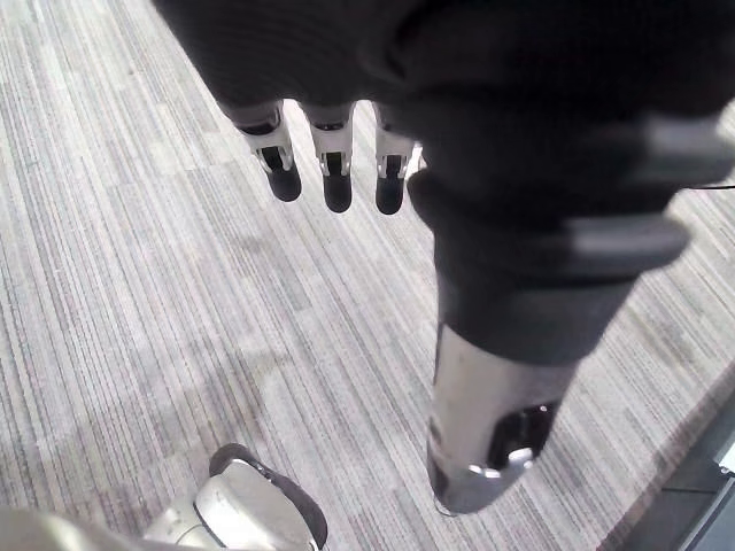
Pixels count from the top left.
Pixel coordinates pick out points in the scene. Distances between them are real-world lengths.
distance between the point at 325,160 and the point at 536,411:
5.2 inches
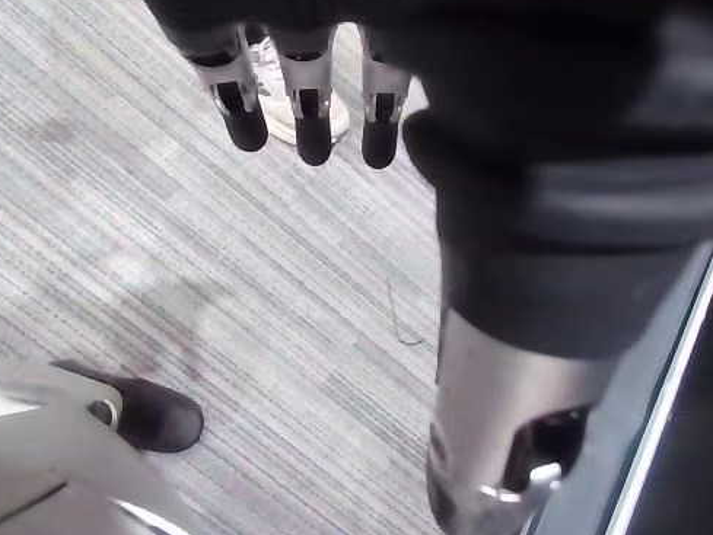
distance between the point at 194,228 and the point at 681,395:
26.8 inches
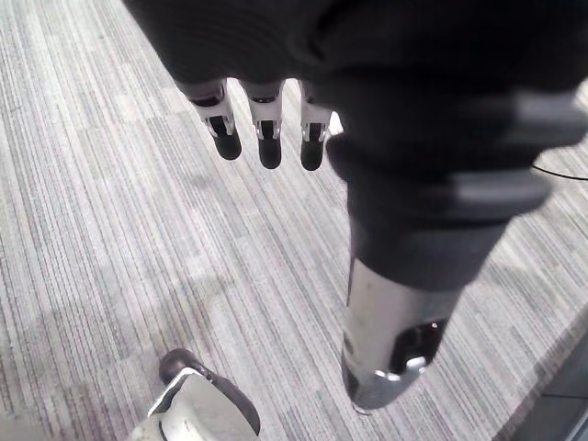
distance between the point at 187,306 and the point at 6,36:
30.2 inches
